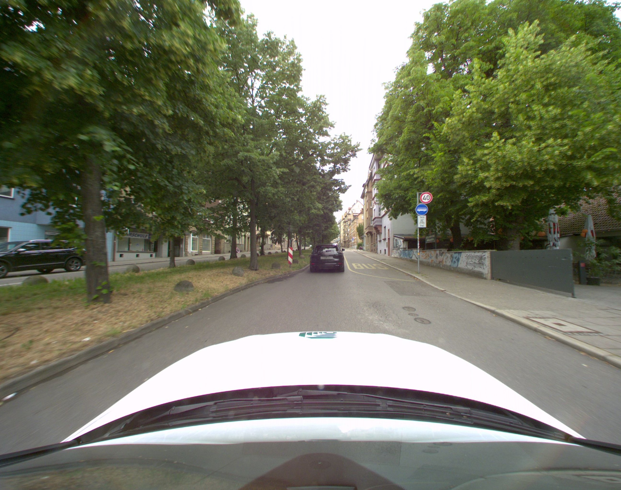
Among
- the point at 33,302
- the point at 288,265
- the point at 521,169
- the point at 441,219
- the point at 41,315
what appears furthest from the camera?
the point at 441,219

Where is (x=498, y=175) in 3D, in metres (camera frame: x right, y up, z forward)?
(6.77, 2.49, 8.56)

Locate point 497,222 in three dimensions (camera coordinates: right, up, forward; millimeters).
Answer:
(8328, 930, 10572)

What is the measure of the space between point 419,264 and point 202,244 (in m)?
27.8

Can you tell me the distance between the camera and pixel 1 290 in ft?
18.0

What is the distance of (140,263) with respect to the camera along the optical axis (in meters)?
19.2

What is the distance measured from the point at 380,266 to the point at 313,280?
319 inches

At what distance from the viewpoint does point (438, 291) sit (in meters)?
7.99

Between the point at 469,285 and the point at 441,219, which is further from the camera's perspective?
the point at 441,219

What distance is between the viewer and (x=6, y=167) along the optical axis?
3427 millimetres

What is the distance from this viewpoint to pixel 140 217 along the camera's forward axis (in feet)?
19.2

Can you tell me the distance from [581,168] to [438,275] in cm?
592

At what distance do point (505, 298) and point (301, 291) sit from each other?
587 centimetres

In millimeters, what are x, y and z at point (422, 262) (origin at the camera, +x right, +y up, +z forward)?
(8042, -1383, 17291)

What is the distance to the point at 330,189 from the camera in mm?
11616

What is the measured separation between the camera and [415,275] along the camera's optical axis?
36.2 feet

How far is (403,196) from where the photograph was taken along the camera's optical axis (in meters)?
15.1

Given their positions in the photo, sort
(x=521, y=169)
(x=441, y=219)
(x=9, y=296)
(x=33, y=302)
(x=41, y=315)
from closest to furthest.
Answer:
(x=41, y=315)
(x=33, y=302)
(x=9, y=296)
(x=521, y=169)
(x=441, y=219)

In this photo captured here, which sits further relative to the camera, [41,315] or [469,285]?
[469,285]

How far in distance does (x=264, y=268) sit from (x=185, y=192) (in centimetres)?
680

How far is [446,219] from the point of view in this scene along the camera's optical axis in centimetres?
1594

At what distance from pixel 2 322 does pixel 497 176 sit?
13.9m

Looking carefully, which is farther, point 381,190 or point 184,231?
point 381,190
